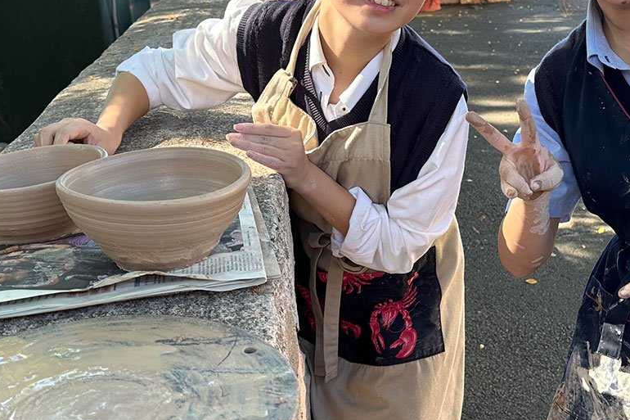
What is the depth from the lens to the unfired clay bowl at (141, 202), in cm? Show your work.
Edges: (56, 190), (248, 190)
True size parallel to the image plane ≈ 33.8 cm
Size in the image = 248 - 56 = 192 px
Focal length ≈ 800 px
Distance from the camera = focal length · true size / size in the image = 800 · 33.8 / 192 = 140.8 cm
